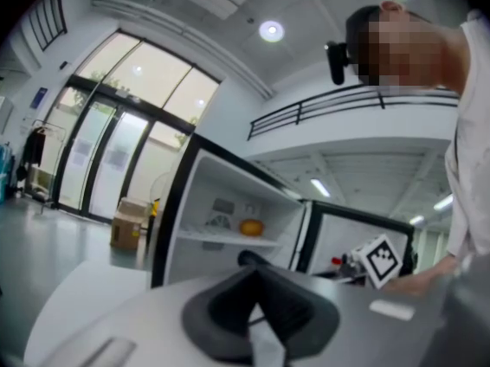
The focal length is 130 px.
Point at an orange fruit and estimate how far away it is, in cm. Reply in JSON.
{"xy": [251, 227], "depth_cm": 44.1}
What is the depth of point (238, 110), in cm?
314.4
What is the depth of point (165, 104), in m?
2.227
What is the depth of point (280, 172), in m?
3.763
